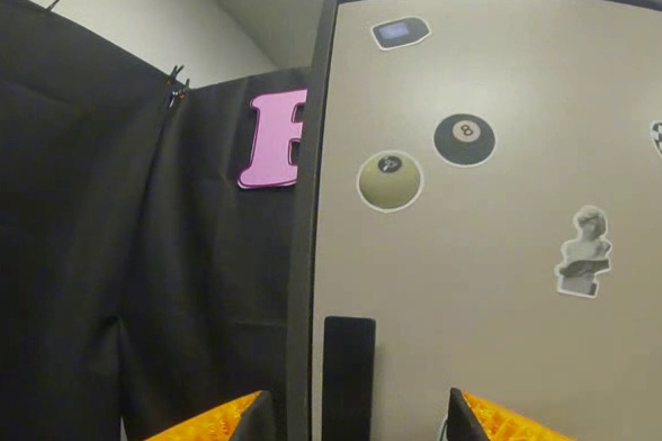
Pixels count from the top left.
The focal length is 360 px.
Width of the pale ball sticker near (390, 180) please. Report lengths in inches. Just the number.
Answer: 1.9
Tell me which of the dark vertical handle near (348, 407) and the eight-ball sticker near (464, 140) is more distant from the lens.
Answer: eight-ball sticker
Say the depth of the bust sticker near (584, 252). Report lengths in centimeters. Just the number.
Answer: 20.0
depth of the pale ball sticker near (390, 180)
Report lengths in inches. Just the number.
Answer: 9.8
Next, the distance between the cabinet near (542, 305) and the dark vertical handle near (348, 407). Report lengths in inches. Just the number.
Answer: 5.4
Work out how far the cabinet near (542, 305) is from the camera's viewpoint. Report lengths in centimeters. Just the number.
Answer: 20.4
